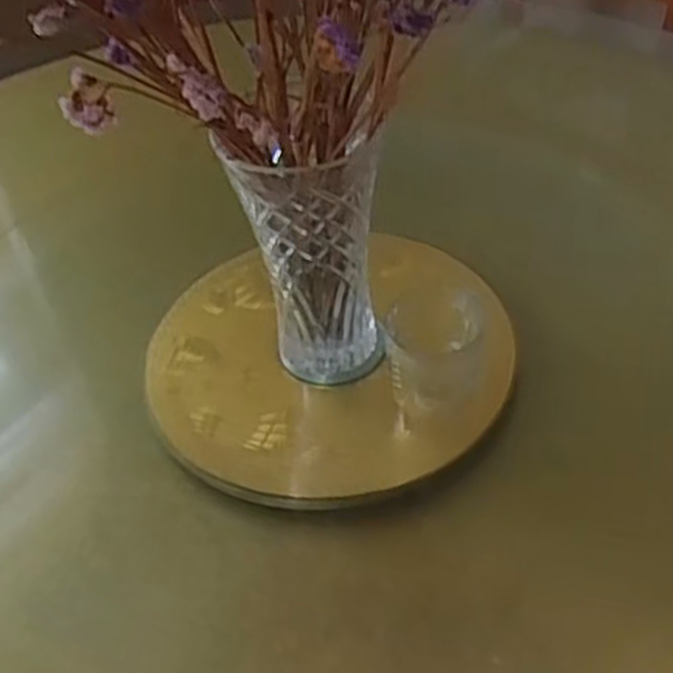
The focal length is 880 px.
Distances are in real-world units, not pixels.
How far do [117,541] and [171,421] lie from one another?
0.111 metres

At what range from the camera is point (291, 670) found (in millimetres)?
620

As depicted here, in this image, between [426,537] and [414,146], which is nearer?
[426,537]

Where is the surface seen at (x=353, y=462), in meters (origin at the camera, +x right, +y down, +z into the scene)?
(0.015, 0.103, 0.717)

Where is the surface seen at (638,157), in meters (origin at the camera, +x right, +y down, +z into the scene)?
(0.344, -0.205, 0.974)

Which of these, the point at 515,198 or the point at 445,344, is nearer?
the point at 445,344

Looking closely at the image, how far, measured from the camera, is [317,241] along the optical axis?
0.672 metres

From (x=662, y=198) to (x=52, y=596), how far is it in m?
0.728

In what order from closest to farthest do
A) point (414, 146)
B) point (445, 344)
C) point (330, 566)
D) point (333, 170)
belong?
point (333, 170)
point (330, 566)
point (445, 344)
point (414, 146)

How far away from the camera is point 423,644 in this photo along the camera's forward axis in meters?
0.621

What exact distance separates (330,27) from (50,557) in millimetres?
491

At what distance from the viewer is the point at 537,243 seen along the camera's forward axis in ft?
3.102

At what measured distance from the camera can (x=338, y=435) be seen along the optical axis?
29.07 inches

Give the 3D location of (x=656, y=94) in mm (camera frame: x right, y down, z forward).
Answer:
(402, -306, 1070)

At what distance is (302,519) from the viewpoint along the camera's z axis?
2.318ft

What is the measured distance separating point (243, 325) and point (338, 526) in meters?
0.231

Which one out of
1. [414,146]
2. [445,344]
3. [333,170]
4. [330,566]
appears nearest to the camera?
[333,170]

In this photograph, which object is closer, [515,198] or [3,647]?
[3,647]

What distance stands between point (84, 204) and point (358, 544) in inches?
25.89

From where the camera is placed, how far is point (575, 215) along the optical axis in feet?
3.115

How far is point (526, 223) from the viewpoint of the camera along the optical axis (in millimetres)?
948

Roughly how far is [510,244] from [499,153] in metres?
0.102

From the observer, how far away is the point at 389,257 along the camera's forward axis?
880 millimetres
